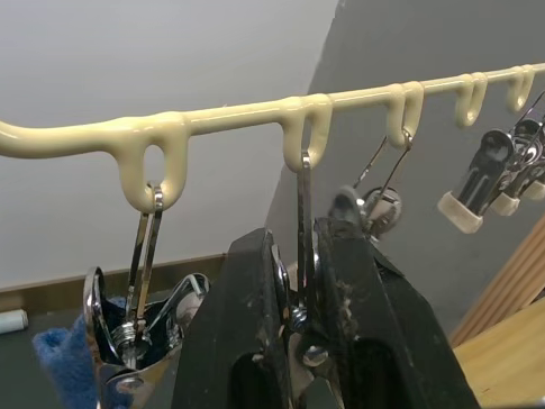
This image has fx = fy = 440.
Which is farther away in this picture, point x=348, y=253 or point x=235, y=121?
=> Point x=235, y=121.
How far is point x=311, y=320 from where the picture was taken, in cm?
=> 9.5 centimeters.
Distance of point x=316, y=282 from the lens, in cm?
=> 9.0 centimeters.
